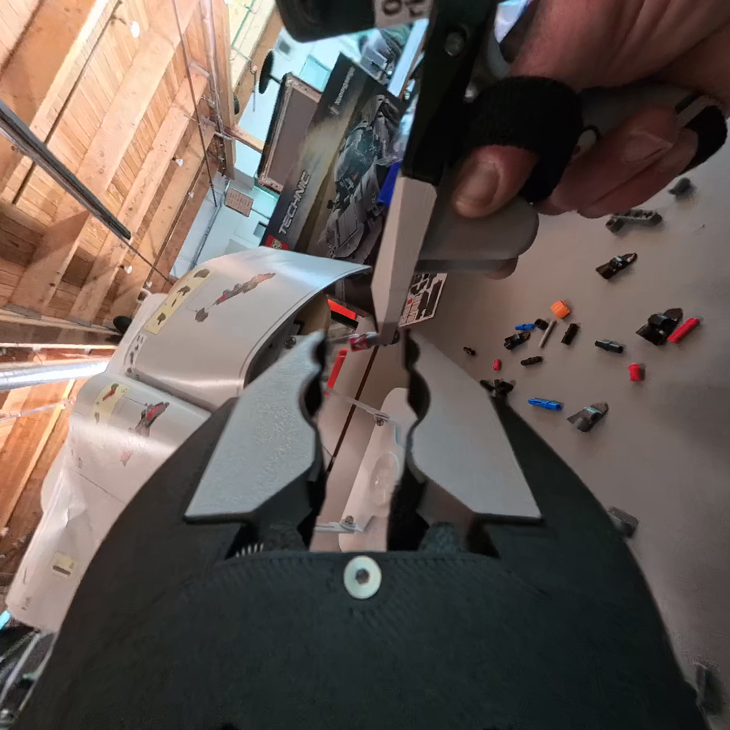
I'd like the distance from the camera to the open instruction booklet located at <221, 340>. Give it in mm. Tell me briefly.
282 millimeters from the camera.
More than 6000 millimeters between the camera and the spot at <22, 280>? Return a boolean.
false
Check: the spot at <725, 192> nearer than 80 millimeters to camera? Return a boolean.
false
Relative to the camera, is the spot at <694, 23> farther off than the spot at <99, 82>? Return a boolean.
false
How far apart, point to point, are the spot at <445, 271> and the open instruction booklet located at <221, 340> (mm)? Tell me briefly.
Looks like 216 millimeters.
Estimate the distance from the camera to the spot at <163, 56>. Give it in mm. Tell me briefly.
It's roughly 3831 millimeters from the lens.
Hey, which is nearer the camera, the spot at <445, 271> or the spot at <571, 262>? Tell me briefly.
The spot at <445, 271>, I think.
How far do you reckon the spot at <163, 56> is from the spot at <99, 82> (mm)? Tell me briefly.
Around 981 millimeters, point to point.
